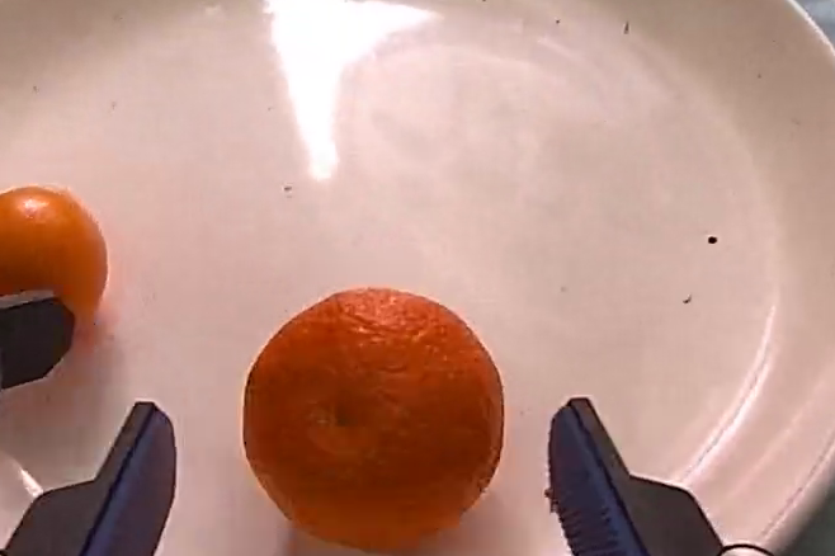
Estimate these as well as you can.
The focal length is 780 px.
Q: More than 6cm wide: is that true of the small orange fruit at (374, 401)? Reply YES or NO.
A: NO
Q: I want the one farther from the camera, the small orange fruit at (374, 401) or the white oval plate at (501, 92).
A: white oval plate
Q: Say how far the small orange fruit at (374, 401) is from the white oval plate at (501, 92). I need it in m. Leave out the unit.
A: 0.116
